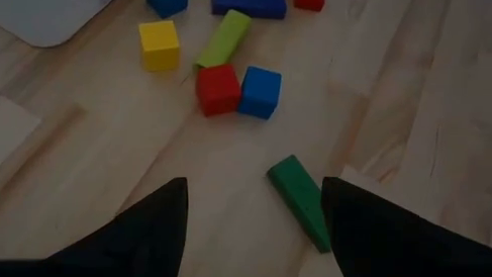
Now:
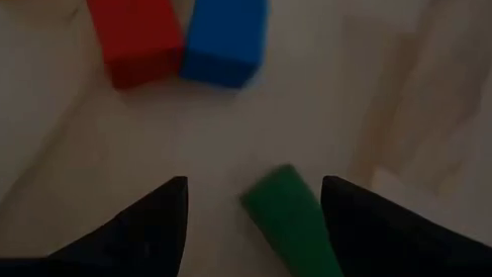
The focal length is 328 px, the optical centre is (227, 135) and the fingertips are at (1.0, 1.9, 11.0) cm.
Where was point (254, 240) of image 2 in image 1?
[274, 196]
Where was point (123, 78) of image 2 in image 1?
[210, 111]
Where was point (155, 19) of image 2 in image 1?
[228, 83]
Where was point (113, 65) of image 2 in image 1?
[208, 103]
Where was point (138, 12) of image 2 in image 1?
[221, 80]
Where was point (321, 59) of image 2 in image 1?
[312, 106]
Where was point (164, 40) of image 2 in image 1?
[232, 92]
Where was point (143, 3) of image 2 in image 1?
[224, 76]
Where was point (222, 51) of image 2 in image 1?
[260, 97]
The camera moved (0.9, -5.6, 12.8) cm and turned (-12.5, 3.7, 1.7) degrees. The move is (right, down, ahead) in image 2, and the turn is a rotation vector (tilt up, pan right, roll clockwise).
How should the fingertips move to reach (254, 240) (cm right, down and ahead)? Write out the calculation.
Match in image 1: (274, 196)
Lens distortion: small
Without the rotation = (274, 196) rotated by (12.5, -3.7, -1.7) degrees = (253, 122)
Shift in y = 122 - 240 = -118 px
Pixels from centre = 122 - 135 = -13 px
Depth = (focal length * move down - pixels from centre * move ahead) / shift = (328 * (-5.6) - (-13) * 12.8) / (-118) = (-1836.8 - (-166.4)) / (-118) = -1670.4 / (-118) = 14.2 cm
Right of the camera = (x - centre x) * depth / focal length = (254 - 227) * 14.2 / 328 = 1.2 cm
Down from the camera = (y - centre y) * depth / focal length = (240 - 135) * 14.2 / 328 = 4.5 cm
Offset = (right, down, depth) - fingertips = (1.2, 4.5, 14.2) - (1.0, 1.9, 11.0) = (0.2, 2.6, 3.2) cm
Between the fingers? no
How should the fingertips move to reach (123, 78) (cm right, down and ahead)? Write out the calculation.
Match in image 1: (210, 111)
Lens distortion: small
Without the rotation = (210, 111) rotated by (12.5, -3.7, -1.7) degrees = (186, 37)
Shift in x = 186 - 123 = 63 px
Pixels from centre = 186 - 227 = -41 px
Depth = (focal length * move right - pixels from centre * move ahead) / shift = (328 * 0.9 - (-41) * 12.8) / 63 = (295.2 - (-524.8)) / 63 = 820 / 63 = 13.0 cm
Right of the camera = (x - centre x) * depth / focal length = (123 - 227) * 13.0 / 328 = -4.1 cm
Down from the camera = (y - centre y) * depth / focal length = (78 - 135) * 13.0 / 328 = -2.3 cm
Offset = (right, down, depth) - fingertips = (-4.1, -2.3, 13.0) - (1.0, 1.9, 11.0) = (-5.1, -4.2, 2.0) cm
Between the fingers? no
